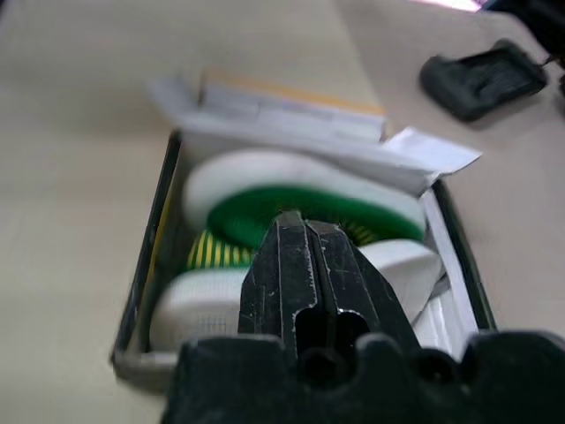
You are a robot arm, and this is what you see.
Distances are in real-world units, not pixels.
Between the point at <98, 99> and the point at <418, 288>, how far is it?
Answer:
Approximately 27.3 cm.
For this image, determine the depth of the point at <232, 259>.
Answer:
Approximately 17.9 cm.
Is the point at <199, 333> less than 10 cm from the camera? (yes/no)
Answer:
No.
